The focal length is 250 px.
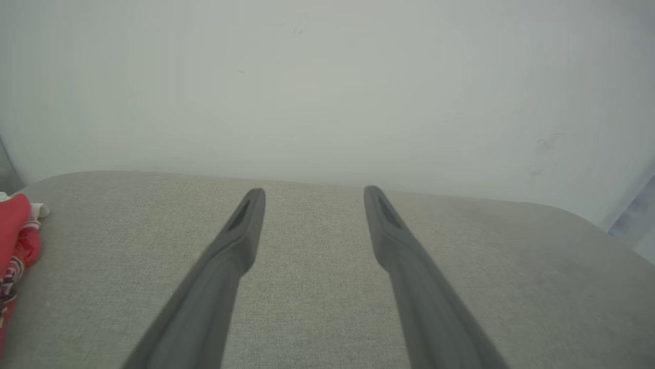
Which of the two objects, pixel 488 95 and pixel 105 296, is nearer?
pixel 105 296

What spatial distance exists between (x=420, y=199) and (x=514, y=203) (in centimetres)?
26.1

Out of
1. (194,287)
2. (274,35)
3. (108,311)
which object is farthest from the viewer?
(274,35)

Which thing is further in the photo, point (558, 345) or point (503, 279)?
point (503, 279)

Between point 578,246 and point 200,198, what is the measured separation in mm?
635

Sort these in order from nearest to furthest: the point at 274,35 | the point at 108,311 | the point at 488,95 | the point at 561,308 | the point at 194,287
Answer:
the point at 194,287 → the point at 108,311 → the point at 561,308 → the point at 274,35 → the point at 488,95

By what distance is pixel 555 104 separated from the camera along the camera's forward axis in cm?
64.1

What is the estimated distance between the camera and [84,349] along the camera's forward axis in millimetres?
178

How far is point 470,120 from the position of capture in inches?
25.01

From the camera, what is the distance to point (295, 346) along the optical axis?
0.673ft

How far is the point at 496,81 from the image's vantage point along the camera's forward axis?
1.955 ft

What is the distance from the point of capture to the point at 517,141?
2.227 ft

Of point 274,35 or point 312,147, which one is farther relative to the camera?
point 312,147

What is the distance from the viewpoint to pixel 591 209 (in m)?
0.84

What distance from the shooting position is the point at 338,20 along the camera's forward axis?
50.3 cm

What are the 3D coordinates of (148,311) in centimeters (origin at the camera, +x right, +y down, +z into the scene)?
(-15.4, 11.8, 21.1)

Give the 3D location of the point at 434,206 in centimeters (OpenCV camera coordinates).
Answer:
(20.1, 5.6, 46.1)

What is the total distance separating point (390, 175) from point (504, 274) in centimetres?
39.2

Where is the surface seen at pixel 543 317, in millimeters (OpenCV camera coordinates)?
(244, 158, 266)

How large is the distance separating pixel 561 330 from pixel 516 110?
0.56 m

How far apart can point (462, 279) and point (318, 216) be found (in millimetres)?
201

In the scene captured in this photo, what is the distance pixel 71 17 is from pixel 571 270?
95.5cm

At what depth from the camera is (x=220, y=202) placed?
1.208 feet
